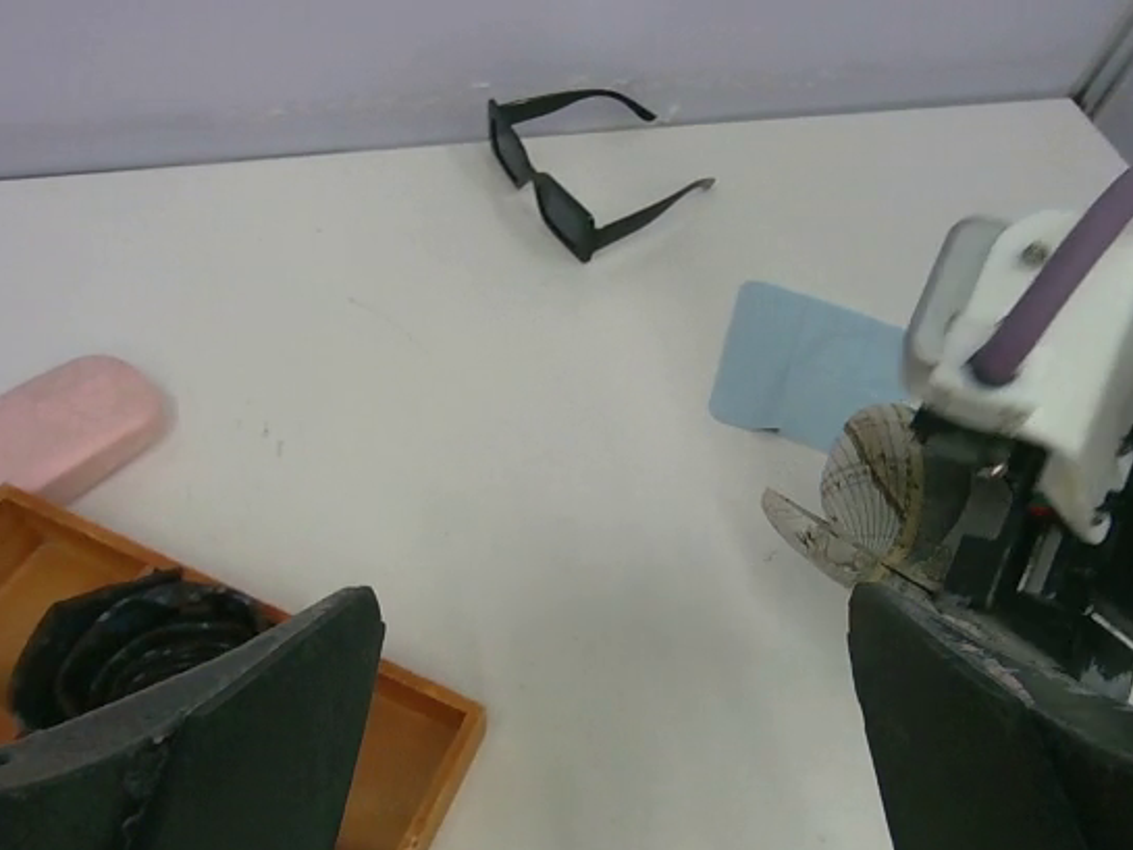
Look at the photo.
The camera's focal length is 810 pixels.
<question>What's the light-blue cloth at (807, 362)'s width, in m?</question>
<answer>Approximately 0.130 m.</answer>
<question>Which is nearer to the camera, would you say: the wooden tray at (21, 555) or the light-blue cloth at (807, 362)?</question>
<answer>That would be the wooden tray.</answer>
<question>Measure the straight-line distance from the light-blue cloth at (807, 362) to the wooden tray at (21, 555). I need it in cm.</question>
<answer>Around 47.7 cm.</answer>
